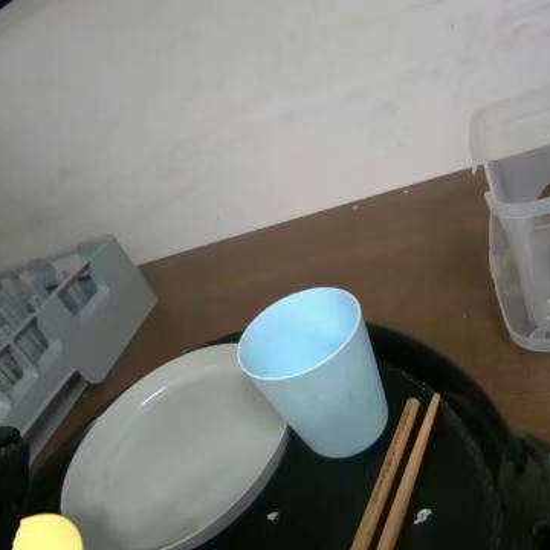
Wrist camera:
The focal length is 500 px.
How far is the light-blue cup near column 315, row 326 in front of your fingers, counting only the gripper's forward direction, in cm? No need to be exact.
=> 20 cm in the pointing direction.
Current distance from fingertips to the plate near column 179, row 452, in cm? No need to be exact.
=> 30 cm, roughly.
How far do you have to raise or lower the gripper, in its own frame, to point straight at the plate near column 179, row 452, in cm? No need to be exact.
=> In the gripper frame, the vertical correction needed to align with the plate near column 179, row 452 is 21 cm down.
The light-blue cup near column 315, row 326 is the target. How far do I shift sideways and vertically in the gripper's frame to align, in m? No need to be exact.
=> The gripper should go 0.03 m to the right and 0.09 m down.
